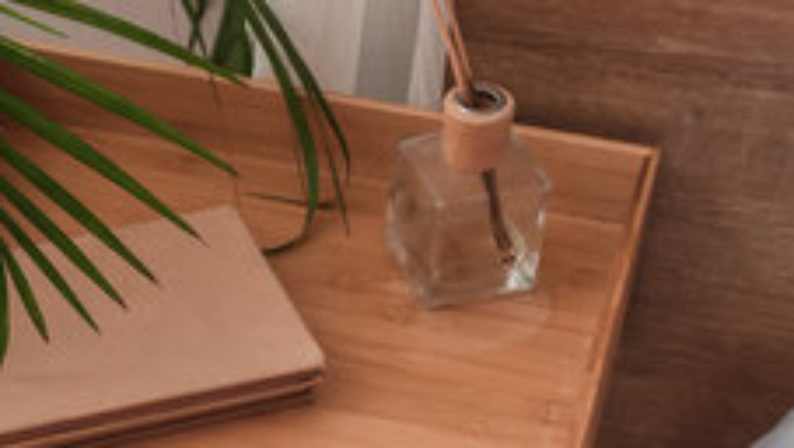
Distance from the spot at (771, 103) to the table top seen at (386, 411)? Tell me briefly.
It comes to 0.26 m.
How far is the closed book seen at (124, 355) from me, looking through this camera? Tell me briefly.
It's about 1.48 m away.
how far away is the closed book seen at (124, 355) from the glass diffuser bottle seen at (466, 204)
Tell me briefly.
Straight line: 0.19 m.
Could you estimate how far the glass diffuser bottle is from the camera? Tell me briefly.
That's 1.51 m.
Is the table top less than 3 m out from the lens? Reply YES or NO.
YES
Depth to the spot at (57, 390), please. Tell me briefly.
About 1.47 m.
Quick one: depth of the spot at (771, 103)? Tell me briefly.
Approximately 1.56 m.
